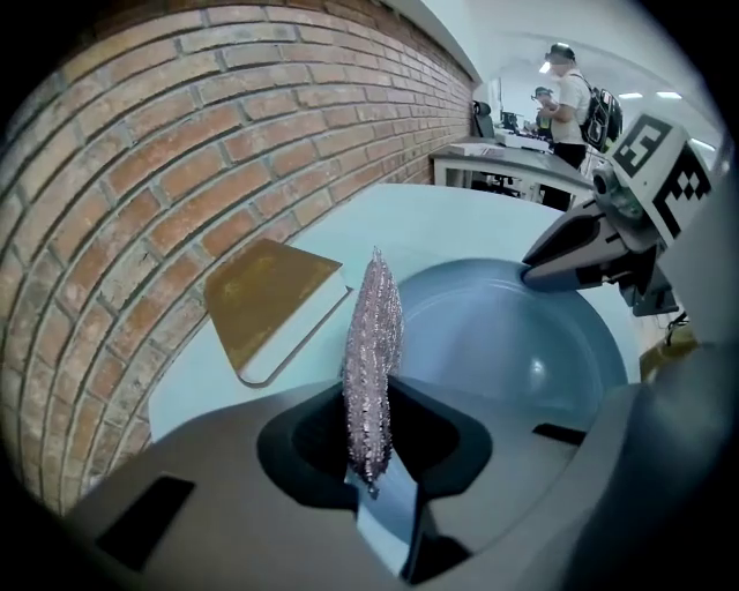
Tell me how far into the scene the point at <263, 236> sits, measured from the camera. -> 31.5 cm.
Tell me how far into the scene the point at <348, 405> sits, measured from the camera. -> 7.1 cm.
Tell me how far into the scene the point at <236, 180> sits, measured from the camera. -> 23.4 cm.
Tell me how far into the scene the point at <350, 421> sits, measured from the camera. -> 6.5 cm.
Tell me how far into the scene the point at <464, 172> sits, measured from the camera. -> 161.5 cm.
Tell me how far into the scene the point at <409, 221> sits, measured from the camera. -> 31.2 cm.
